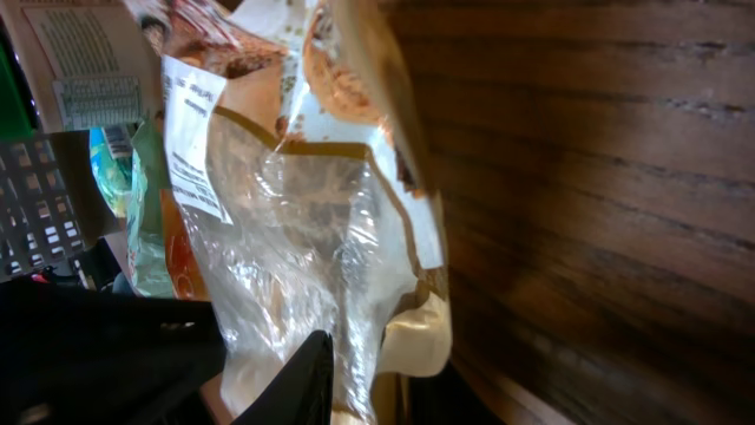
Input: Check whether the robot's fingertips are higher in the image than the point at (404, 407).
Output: Yes.
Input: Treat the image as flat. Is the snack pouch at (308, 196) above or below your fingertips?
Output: In the image, the snack pouch at (308, 196) is above the fingertips.
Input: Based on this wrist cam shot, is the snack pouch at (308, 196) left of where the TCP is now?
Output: yes
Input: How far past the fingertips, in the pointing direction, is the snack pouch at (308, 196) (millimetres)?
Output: Something like 12 mm.
